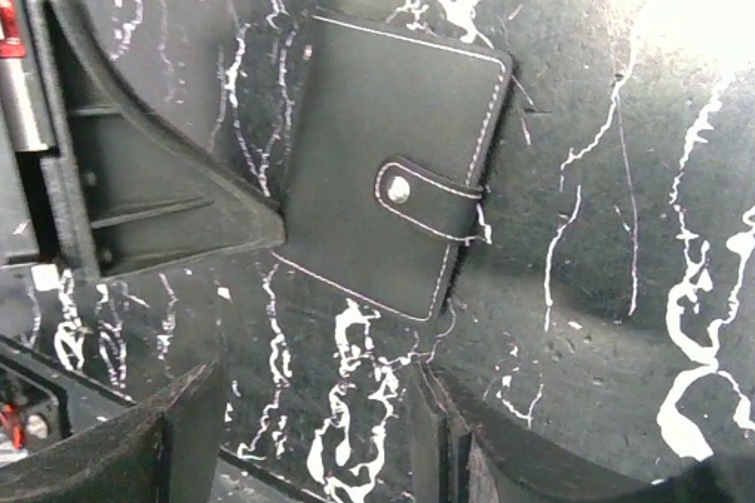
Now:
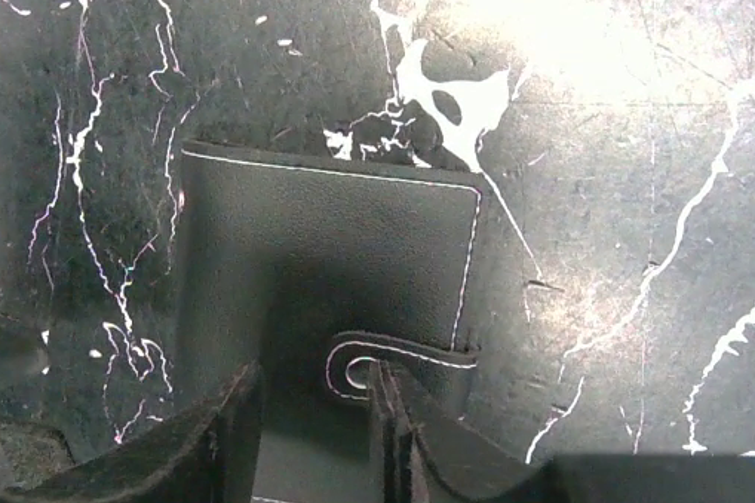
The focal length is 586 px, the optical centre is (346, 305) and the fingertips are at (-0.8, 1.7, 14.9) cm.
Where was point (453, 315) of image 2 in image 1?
[470, 157]
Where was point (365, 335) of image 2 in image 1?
[405, 161]
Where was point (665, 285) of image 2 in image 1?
[631, 92]
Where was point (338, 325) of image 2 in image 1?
[388, 153]
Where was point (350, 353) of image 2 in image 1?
[394, 173]
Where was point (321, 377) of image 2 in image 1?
[373, 188]
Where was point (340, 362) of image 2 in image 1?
[387, 180]
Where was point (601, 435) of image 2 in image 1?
[604, 235]
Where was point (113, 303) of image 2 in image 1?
[258, 182]
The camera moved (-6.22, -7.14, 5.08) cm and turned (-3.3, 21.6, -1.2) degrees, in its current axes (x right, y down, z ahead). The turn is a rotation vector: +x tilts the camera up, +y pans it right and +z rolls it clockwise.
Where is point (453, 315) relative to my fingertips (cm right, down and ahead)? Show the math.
In image 1: (470, 157)
Lens distortion: small
Without the rotation = (470, 157) rotated by (3.3, -21.6, 1.2) degrees = (250, 122)
Parallax in x = 250 - 453 = -203 px
Pixels from centre = 250 - 346 = -96 px
Depth = (focal length * move right - pixels from centre * move ahead) / parallax = (586 * (-6.22) - (-96) * 5.08) / (-203) = (-3644.92 - (-487.68)) / (-203) = -3157.24 / (-203) = 15.6 cm
Right of the camera = (x - centre x) * depth / focal length = (453 - 346) * 15.6 / 586 = 2.8 cm
Down from the camera = (y - centre y) * depth / focal length = (315 - 305) * 15.6 / 586 = 0.3 cm
From the fingertips = (right, down, depth) - fingertips = (2.8, 0.3, 15.6) - (-0.8, 1.7, 14.9) = (3.6, -1.4, 0.7) cm
Is that point where the fingertips would close? maybe
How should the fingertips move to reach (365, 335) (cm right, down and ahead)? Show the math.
In image 1: (405, 161)
Lens distortion: small
Without the rotation = (405, 161) rotated by (3.3, -21.6, 1.2) degrees = (182, 118)
Parallax in y = 118 - 335 = -217 px
Pixels from centre = 118 - 305 = -187 px
Depth = (focal length * move down - pixels from centre * move ahead) / parallax = (586 * (-7.14) - (-187) * 5.08) / (-217) = (-4184.04 - (-949.96)) / (-217) = -3234.08 / (-217) = 14.9 cm
Right of the camera = (x - centre x) * depth / focal length = (365 - 346) * 14.9 / 586 = 0.5 cm
Down from the camera = (y - centre y) * depth / focal length = (335 - 305) * 14.9 / 586 = 0.8 cm
From the fingertips = (right, down, depth) - fingertips = (0.5, 0.8, 14.9) - (-0.8, 1.7, 14.9) = (1.3, -0.9, 0.0) cm
Is that point where the fingertips would close? maybe
